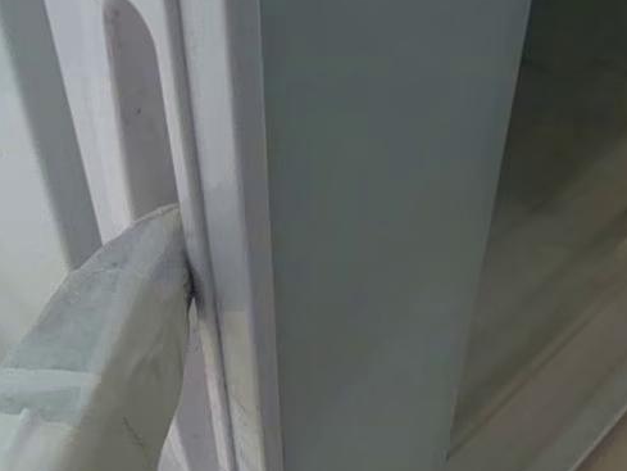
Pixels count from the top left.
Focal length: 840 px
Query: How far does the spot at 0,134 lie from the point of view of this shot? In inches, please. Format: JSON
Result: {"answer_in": 7.6}
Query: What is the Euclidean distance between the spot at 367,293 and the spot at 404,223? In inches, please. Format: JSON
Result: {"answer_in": 0.7}
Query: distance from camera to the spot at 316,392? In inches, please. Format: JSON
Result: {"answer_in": 7.0}
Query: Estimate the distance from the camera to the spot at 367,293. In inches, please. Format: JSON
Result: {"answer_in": 6.7}
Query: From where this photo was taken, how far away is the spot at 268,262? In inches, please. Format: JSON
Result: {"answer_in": 5.7}
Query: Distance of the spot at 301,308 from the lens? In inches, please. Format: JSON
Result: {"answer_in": 6.3}
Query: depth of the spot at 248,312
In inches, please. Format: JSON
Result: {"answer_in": 6.0}
